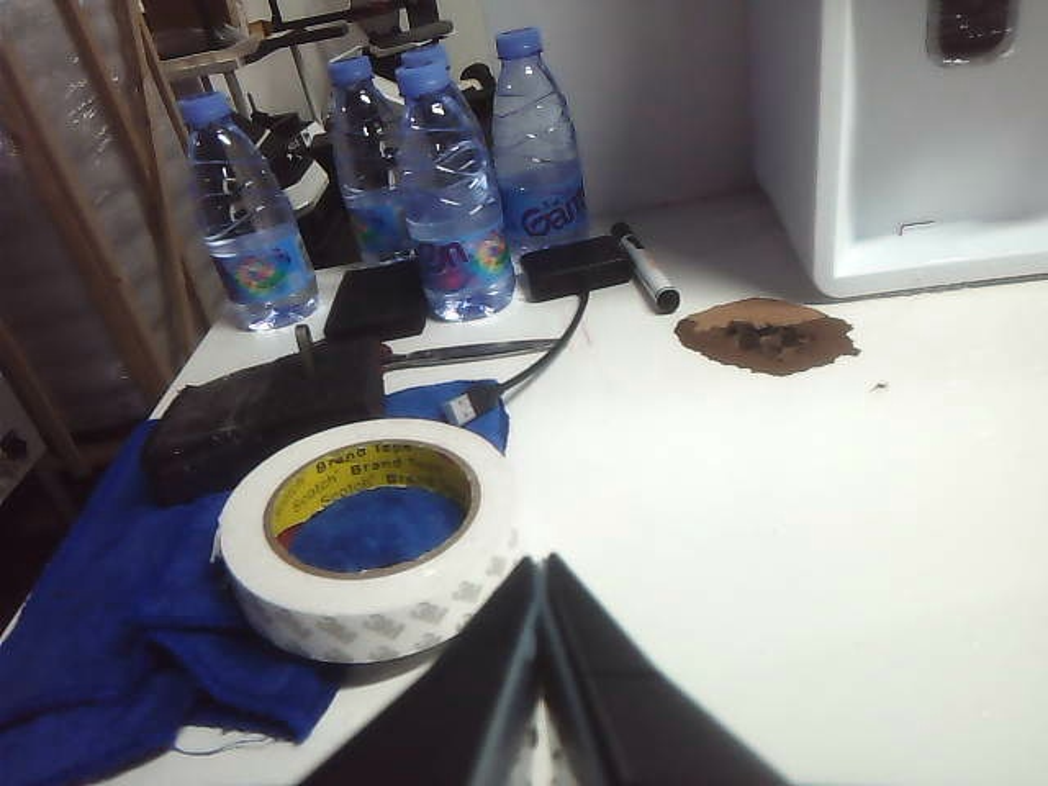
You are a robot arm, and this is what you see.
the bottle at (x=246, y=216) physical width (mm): 64
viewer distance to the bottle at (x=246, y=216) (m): 0.543
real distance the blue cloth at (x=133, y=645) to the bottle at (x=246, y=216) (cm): 34.3
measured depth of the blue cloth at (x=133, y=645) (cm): 29.3
